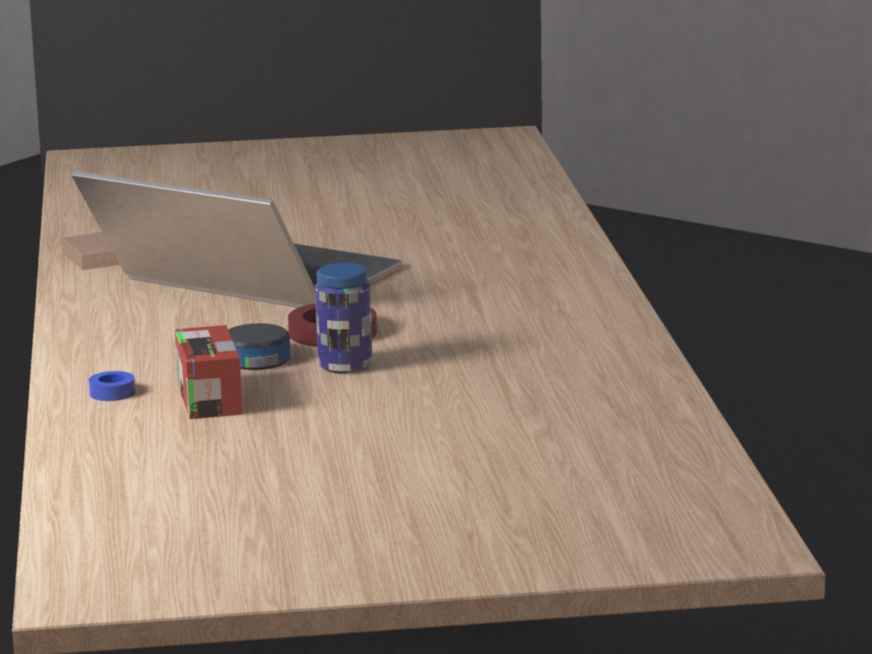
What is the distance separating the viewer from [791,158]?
6.736m

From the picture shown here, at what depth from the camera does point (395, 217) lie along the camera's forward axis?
3874 millimetres

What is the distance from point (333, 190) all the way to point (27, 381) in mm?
2039

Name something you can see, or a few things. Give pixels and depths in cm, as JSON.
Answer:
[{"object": "can", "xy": [261, 345], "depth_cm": 323.8}, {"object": "jar", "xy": [344, 318], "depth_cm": 320.1}]

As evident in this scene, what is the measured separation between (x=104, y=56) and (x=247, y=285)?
88.9cm

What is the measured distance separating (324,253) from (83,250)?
33.4 centimetres

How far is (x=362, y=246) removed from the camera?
373.8 cm

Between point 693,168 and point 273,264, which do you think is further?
point 693,168

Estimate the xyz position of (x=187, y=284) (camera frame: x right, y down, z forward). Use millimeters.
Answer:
(-332, -57, 3561)

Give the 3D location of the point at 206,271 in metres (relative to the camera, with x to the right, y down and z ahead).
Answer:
(-0.303, -0.073, 3.514)

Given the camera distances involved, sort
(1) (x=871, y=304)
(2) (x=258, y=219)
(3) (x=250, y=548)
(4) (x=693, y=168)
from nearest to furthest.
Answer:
(3) (x=250, y=548), (2) (x=258, y=219), (1) (x=871, y=304), (4) (x=693, y=168)

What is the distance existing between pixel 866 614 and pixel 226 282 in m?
1.624

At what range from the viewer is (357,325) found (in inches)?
126.32

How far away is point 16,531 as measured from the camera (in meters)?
5.076

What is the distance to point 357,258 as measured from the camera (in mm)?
3644

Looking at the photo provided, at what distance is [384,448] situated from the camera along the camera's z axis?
9.801 ft

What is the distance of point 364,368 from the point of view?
10.616 feet

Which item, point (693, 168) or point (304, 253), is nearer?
point (304, 253)
